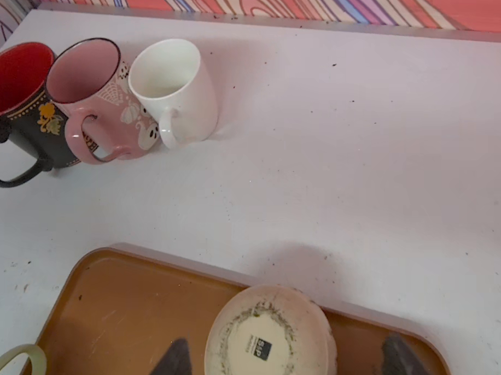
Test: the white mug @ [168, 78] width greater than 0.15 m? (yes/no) no
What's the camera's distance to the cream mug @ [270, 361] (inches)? roughly 10.1 in
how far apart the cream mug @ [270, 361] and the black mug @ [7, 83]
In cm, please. roughly 45.0 cm
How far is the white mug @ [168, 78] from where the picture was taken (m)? roughly 0.430 m
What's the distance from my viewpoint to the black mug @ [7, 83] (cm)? roughly 46.3 cm
